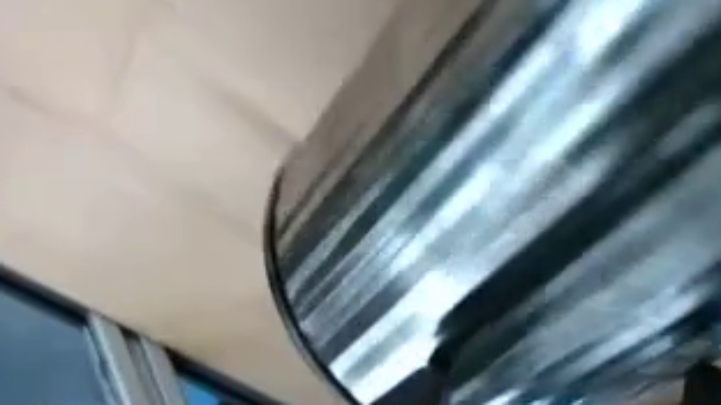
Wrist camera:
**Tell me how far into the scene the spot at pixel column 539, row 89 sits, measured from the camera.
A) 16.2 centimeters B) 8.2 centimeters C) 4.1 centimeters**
B)

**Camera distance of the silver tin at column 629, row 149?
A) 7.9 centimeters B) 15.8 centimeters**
A)

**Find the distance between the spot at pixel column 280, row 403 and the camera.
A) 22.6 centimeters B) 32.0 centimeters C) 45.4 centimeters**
A)

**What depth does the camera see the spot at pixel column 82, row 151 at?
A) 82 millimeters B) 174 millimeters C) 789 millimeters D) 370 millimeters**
B)

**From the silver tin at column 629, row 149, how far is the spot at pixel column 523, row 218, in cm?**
1.6 centimeters

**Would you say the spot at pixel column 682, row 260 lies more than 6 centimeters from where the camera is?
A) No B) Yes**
B)

